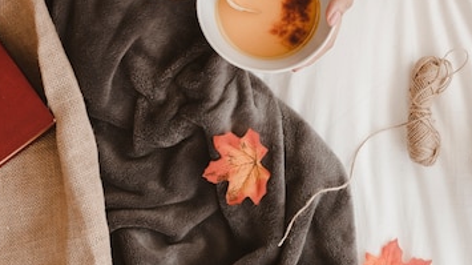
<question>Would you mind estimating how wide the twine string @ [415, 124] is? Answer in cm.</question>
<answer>5.1 centimetres</answer>
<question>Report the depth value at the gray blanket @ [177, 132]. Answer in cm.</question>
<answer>114.4 centimetres</answer>
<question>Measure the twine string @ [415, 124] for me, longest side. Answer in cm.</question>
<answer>29.3 centimetres</answer>
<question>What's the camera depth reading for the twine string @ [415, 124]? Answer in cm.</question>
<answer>115.9 centimetres</answer>
